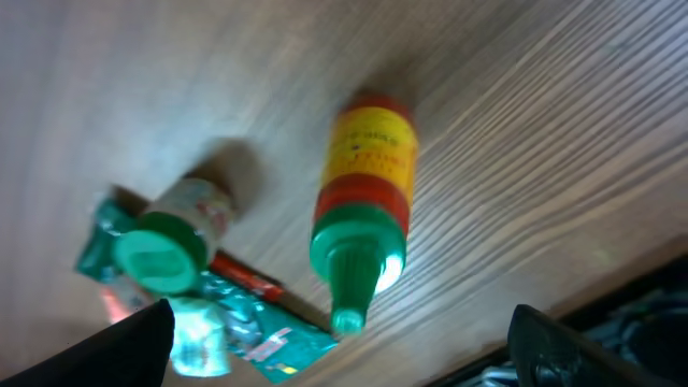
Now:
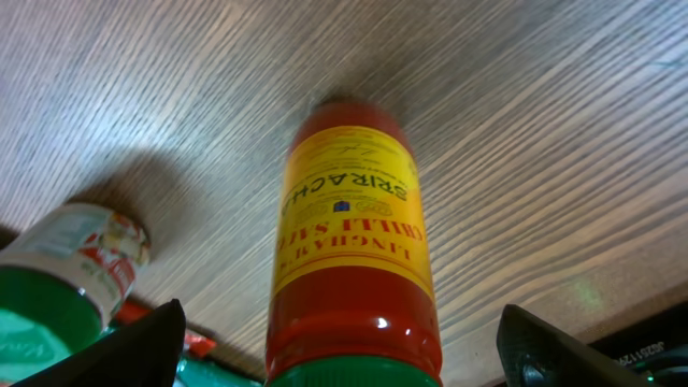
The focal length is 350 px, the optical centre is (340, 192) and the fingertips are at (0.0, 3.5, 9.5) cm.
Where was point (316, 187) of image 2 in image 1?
[342, 141]
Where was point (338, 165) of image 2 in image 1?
[355, 128]
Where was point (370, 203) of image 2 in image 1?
[371, 145]
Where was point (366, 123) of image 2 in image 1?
[379, 105]
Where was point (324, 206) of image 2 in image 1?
[346, 149]
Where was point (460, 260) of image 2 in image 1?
[470, 217]
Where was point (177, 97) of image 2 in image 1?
[256, 99]
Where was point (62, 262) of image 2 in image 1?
[186, 212]
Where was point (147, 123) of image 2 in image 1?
[236, 119]
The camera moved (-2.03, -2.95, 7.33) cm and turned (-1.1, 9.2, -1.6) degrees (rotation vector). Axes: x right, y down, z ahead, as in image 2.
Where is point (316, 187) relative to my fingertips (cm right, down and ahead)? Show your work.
In image 1: (342, 141)
Lens distortion: small
Without the rotation = (342, 141) rotated by (1.1, -9.2, 1.6) degrees = (287, 133)
Parallax in y = 133 - 187 = -54 px
Pixels from centre = 133 - 192 = -59 px
Depth = (focal length × move down - pixels from centre × move ahead) / parallax = (350 × (-2.95) - (-59) × 7.33) / (-54) = (-1032.5 - (-432.47)) / (-54) = -600.03 / (-54) = 11.1 cm
Right of the camera = (x - centre x) × depth / focal length = (316 - 340) × 11.1 / 350 = -0.8 cm
Down from the camera = (y - centre y) × depth / focal length = (187 - 192) × 11.1 / 350 = -0.2 cm
From the fingertips = (right, down, depth) - fingertips = (-0.8, -0.2, 11.1) - (0.0, 3.5, 9.5) = (-0.8, -3.7, 1.6) cm
If I closed now, would that point be between the fingertips? no
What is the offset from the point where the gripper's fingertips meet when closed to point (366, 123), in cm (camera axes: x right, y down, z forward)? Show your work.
In image 1: (379, 105)
Lens distortion: small
Without the rotation = (379, 105) rotated by (1.1, -9.2, 1.6) degrees = (325, 99)
Parallax in x = 325 - 366 = -41 px
Pixels from centre = 325 - 340 = -15 px
Depth = (focal length × move right - pixels from centre × move ahead) / parallax = (350 × (-2.03) - (-15) × 7.33) / (-41) = (-710.5 - (-109.95)) / (-41) = -600.55 / (-41) = 14.6 cm
Right of the camera = (x - centre x) × depth / focal length = (366 - 340) × 14.6 / 350 = 1.1 cm
Down from the camera = (y - centre y) × depth / focal length = (123 - 192) × 14.6 / 350 = -2.9 cm
From the fingertips = (right, down, depth) - fingertips = (1.1, -2.9, 14.6) - (0.0, 3.5, 9.5) = (1.1, -6.4, 5.1) cm
If I closed now, would that point be between the fingertips? no
